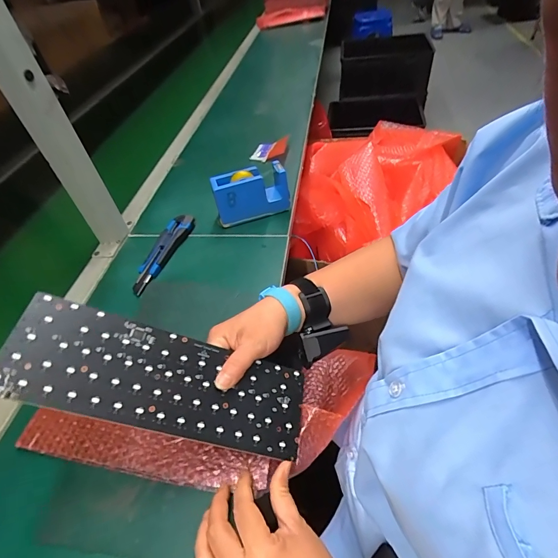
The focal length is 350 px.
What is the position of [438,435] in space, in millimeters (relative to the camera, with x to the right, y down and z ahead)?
(98, 96, 218)

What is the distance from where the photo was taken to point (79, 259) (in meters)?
0.90

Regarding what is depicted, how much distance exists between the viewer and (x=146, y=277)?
0.56m

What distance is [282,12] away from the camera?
174.6 cm

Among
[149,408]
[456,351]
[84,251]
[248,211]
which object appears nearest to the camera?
[456,351]

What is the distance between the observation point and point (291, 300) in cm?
42.3

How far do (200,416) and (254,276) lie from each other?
0.26m

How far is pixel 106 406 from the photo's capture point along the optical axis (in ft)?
1.01

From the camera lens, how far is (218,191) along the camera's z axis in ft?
1.93

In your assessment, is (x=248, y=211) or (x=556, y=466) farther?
(x=248, y=211)

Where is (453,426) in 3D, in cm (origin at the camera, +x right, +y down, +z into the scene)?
(10.4, 8.8, 21.2)

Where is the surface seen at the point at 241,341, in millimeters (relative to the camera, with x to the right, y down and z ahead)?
(-39, 67, 374)

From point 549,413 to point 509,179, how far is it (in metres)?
0.17

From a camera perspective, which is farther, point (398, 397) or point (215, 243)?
point (215, 243)

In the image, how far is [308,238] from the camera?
94.6cm

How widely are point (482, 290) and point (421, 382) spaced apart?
7.4 centimetres

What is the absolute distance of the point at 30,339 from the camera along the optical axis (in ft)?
1.01

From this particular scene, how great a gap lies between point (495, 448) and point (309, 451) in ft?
0.79

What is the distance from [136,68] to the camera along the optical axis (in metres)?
1.61

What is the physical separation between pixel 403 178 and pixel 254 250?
558 mm

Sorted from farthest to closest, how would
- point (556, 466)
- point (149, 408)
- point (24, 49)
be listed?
point (24, 49)
point (149, 408)
point (556, 466)

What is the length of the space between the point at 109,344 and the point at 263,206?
1.249ft
